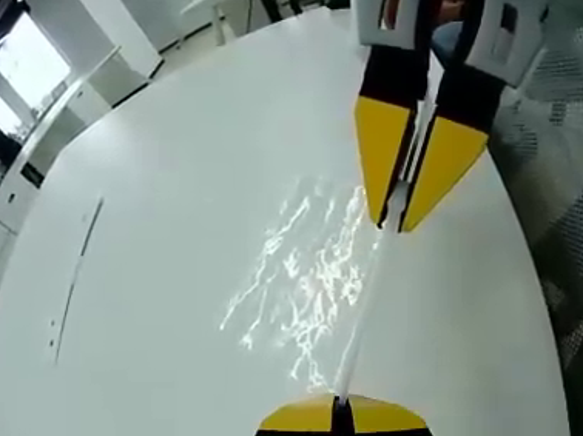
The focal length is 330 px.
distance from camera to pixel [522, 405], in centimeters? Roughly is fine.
14 cm
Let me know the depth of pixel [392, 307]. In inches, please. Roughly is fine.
9 in
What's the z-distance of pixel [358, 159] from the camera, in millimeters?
315 mm
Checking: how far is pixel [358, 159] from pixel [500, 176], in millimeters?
139 mm
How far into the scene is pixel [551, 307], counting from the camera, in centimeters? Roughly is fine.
18 cm
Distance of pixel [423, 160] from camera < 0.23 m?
yes
